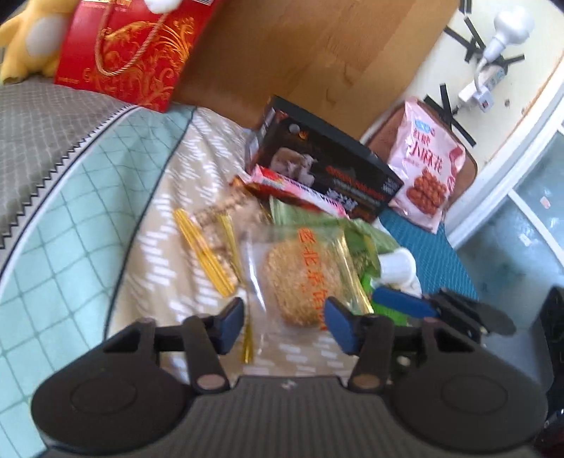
In three-dimensional space, how far apart are the point at x=264, y=61 and the point at x=94, y=179?
a. 21.1 cm b. 34.9 cm c. 12.7 cm
Answer: b. 34.9 cm
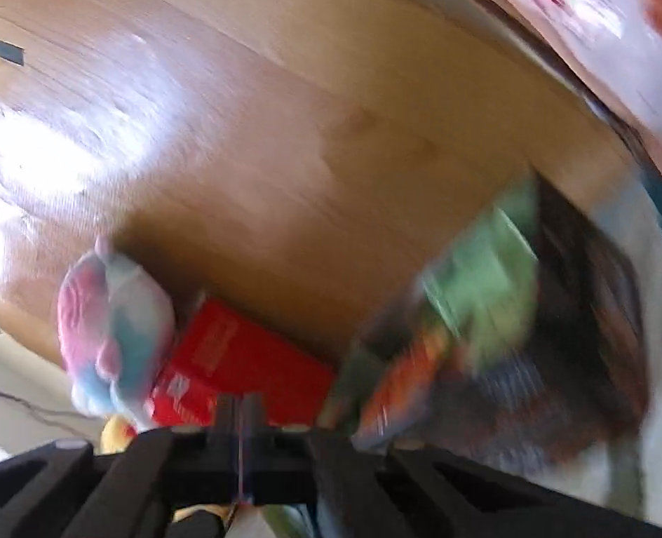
In three-dimensional space, how far apart are the point at x=181, y=159 and the point at x=302, y=203?
a. 20.3 cm b. 10.8 cm
Answer: b. 10.8 cm
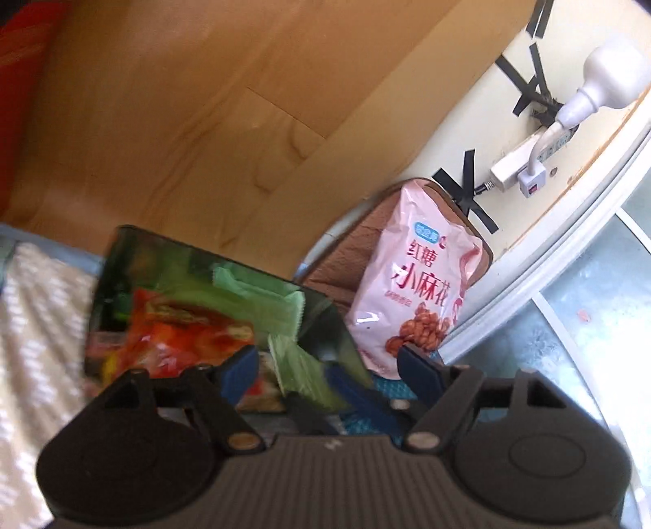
In three-dimensional space, how far apart are the point at x=325, y=244 and the point at x=585, y=194?
a. 55.8 cm b. 27.2 cm c. 13.3 cm
Answer: a. 55.8 cm
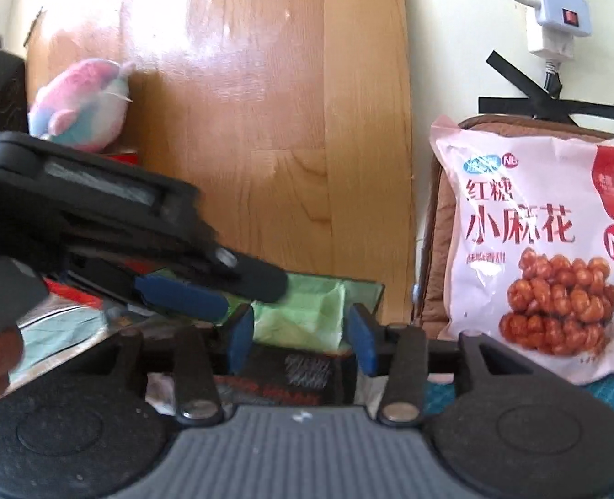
In three-dimensional space, how far apart are the point at x=30, y=254 and the point at x=505, y=335?
a. 20.9 cm b. 29.8 cm c. 10.3 cm d. 14.7 cm
Answer: b. 29.8 cm
